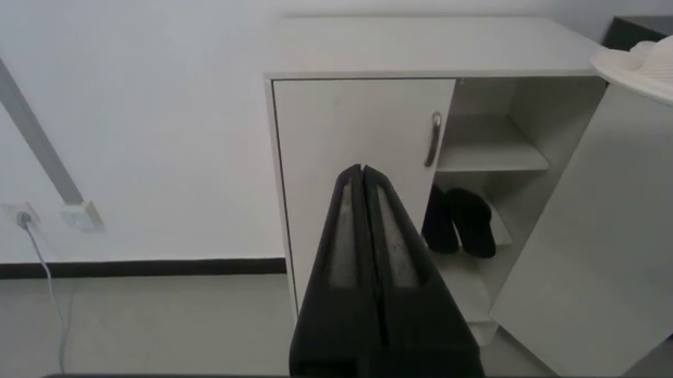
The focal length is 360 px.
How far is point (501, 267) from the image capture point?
0.83 metres

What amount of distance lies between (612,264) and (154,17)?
896 millimetres

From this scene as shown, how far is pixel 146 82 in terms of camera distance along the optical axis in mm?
718

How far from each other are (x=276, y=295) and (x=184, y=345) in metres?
0.27

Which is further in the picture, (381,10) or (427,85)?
(381,10)

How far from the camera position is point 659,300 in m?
0.54

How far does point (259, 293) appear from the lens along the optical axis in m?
1.05

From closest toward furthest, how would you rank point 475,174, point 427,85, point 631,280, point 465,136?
point 427,85, point 631,280, point 465,136, point 475,174

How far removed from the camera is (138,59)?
0.69 m

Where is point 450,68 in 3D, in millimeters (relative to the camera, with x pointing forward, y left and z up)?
(451, -143, 152)

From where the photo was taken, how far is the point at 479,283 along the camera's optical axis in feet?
3.06

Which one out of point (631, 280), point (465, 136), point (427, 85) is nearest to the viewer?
point (427, 85)

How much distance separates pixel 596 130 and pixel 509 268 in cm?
37.3

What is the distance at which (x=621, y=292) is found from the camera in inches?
23.01

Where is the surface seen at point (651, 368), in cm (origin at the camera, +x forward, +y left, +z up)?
(93.1, -82.5, -47.0)

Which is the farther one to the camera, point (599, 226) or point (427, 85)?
point (599, 226)

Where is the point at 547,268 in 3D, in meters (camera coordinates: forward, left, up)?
(0.681, -0.404, -0.152)

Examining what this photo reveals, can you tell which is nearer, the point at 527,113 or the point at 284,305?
the point at 527,113

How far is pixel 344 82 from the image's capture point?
0.45 m

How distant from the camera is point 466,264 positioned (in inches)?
38.54

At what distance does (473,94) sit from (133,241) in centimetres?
96.1

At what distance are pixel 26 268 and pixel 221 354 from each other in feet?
2.17

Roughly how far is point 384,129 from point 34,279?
119.9 cm
